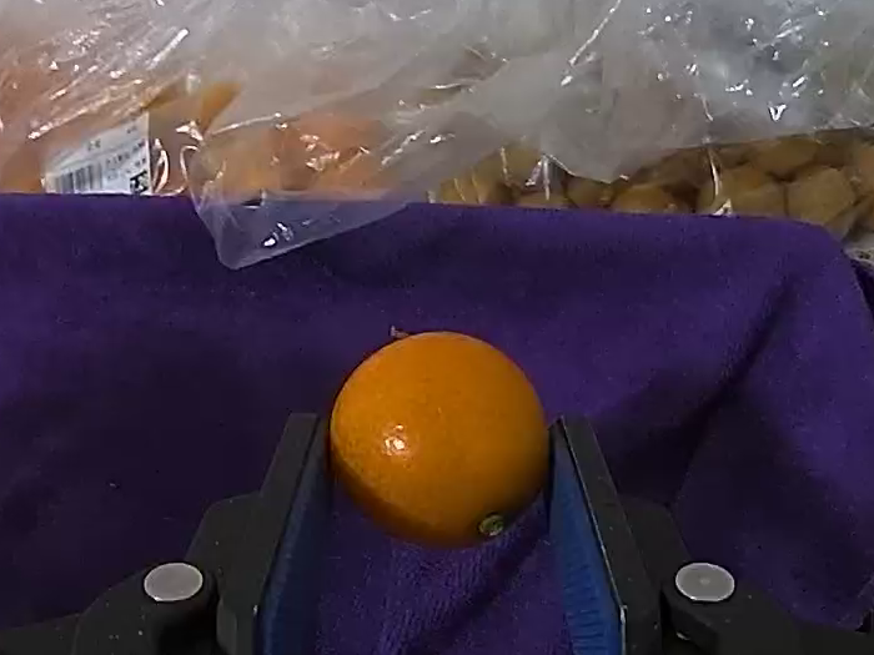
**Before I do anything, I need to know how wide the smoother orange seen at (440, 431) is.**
Approx. 0.032 metres

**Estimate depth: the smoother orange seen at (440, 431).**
Approx. 0.106 metres

